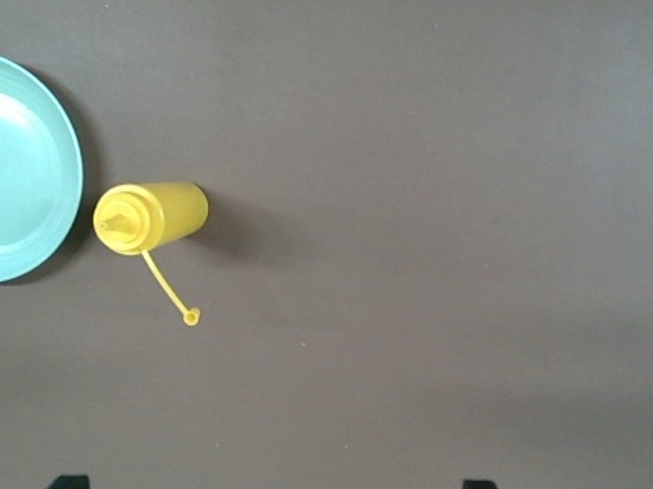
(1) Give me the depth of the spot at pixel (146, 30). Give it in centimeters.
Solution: 54.0 centimeters.
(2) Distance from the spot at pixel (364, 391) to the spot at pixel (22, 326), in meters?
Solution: 0.322 meters.
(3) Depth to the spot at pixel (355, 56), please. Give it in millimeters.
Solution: 535 millimeters.
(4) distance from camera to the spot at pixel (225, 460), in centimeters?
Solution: 59.1 centimeters.
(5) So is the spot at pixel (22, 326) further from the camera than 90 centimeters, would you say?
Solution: No.
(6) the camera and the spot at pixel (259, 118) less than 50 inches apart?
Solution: Yes.
